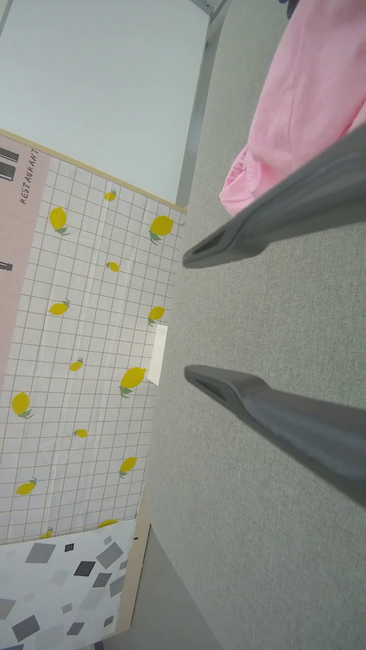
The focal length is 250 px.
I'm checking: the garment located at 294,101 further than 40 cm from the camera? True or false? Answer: False
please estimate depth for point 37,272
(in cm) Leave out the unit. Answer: 76.0
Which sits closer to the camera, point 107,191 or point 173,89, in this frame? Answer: point 107,191
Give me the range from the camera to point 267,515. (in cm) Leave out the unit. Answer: 22.4
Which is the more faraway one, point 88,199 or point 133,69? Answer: point 133,69
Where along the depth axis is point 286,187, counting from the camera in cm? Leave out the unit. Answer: 6.5
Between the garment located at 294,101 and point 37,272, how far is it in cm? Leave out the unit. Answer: 77.4
